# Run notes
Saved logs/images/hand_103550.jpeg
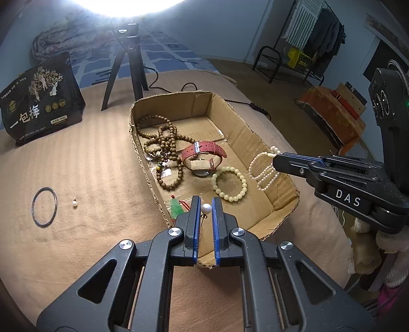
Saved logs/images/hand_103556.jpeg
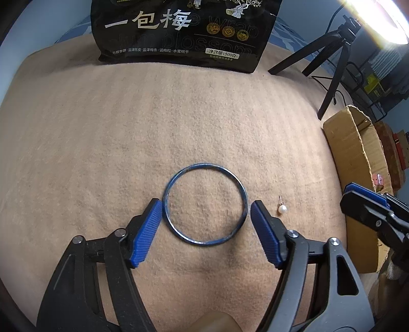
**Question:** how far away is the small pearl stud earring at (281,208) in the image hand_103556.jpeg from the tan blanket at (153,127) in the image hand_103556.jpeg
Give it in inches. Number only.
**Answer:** 5.8

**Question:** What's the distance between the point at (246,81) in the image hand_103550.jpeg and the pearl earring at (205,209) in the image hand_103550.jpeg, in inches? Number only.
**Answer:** 60.4

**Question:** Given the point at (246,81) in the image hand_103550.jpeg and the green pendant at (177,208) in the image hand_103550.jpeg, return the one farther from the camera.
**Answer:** point at (246,81) in the image hand_103550.jpeg

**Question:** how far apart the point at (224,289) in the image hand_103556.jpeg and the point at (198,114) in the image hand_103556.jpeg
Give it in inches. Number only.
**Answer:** 6.7

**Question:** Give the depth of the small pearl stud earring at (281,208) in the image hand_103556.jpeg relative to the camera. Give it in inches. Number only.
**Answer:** 5.4

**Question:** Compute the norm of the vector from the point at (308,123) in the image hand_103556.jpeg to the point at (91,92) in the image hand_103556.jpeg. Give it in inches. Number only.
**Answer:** 11.8

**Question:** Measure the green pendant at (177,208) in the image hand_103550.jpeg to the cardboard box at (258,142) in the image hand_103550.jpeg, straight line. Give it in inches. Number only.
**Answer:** 6.4

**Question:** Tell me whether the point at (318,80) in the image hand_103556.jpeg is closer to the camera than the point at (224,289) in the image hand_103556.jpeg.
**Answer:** no

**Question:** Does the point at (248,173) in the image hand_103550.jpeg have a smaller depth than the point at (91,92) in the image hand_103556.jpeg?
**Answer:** no

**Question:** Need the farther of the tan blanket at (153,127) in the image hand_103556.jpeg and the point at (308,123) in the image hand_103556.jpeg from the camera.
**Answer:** point at (308,123) in the image hand_103556.jpeg

